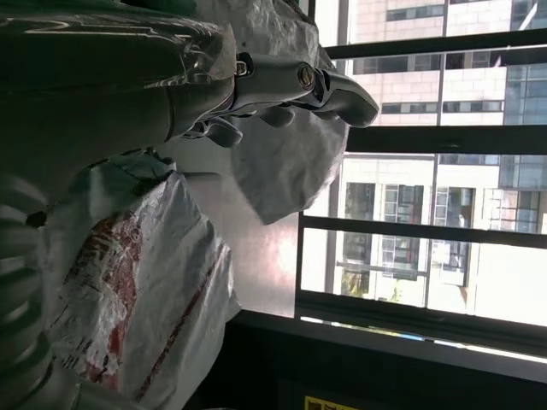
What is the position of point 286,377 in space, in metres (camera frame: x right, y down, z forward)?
(0.012, 0.153, 0.325)

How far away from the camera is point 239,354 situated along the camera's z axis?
1.120ft

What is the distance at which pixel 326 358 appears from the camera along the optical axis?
12.50 inches

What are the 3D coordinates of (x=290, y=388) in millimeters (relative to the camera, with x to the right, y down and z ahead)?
(15, 162, 324)

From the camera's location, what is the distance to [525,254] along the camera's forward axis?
1.62 meters

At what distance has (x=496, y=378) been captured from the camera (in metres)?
0.26

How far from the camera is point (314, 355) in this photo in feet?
1.05

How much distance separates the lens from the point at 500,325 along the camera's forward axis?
166.1 cm

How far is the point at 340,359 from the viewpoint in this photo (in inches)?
12.33

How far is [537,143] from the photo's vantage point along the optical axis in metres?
1.53
